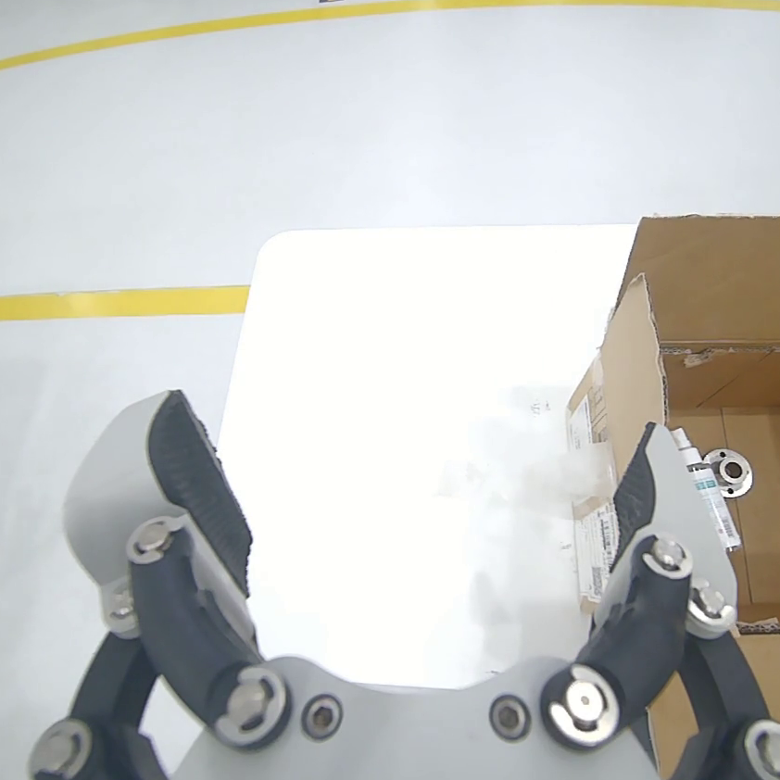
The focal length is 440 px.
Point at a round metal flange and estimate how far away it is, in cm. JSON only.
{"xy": [732, 471], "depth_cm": 46.7}
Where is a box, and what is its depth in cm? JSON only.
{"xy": [777, 338], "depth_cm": 37.2}
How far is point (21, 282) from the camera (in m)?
1.460
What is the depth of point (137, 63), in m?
1.805
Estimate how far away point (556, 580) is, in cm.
48.2
